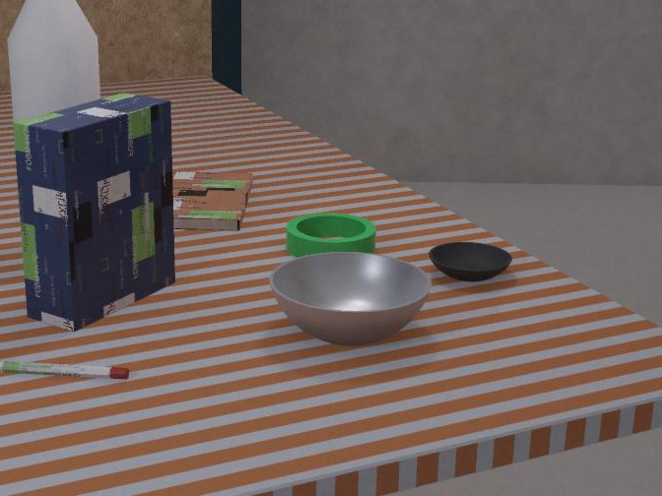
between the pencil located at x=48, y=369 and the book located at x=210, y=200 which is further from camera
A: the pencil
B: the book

B

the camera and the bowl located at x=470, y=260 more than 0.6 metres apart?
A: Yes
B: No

A

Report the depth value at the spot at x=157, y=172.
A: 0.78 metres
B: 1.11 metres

B

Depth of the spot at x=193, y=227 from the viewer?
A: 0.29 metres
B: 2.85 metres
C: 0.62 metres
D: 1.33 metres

D

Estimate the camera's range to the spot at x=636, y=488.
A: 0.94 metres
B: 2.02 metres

B

